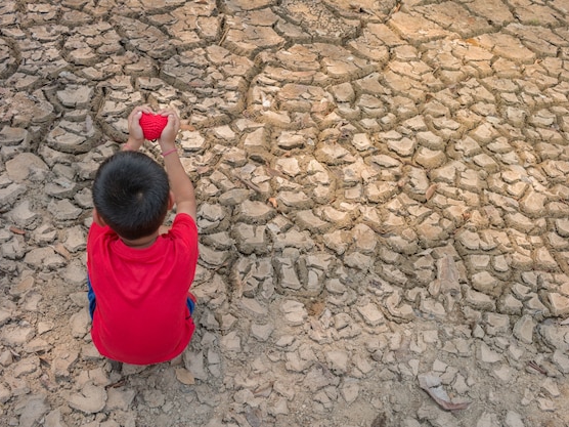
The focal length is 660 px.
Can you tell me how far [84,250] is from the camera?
7.85ft

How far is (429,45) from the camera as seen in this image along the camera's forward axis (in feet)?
11.4

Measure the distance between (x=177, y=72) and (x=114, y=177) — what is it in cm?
150

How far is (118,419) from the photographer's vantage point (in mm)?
2009

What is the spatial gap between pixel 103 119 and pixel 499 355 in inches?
72.2

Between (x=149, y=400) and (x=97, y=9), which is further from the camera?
(x=97, y=9)

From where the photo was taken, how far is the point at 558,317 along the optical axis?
2.40m

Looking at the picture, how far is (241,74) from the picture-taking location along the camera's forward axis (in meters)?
3.13

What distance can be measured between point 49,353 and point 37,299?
22 centimetres

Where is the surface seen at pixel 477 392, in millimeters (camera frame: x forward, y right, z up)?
(2182, 639, -593)

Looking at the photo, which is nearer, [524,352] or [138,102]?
[524,352]

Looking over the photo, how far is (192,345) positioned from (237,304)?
0.22 metres

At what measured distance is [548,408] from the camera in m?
2.15

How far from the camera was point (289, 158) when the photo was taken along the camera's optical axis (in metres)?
2.81

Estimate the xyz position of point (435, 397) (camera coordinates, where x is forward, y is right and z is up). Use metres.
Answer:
(2.14, 0.49, -0.60)

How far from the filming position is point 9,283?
7.45ft

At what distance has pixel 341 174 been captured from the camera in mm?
2776

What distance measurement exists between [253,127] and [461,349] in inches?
50.7

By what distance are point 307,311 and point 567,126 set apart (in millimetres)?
1646

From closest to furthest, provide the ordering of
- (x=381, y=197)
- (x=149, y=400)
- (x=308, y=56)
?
1. (x=149, y=400)
2. (x=381, y=197)
3. (x=308, y=56)

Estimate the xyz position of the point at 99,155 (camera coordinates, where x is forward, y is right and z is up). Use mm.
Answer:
(2679, -748, 236)

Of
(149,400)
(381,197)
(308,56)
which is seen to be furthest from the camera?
(308,56)

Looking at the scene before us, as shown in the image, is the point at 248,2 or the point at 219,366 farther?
the point at 248,2
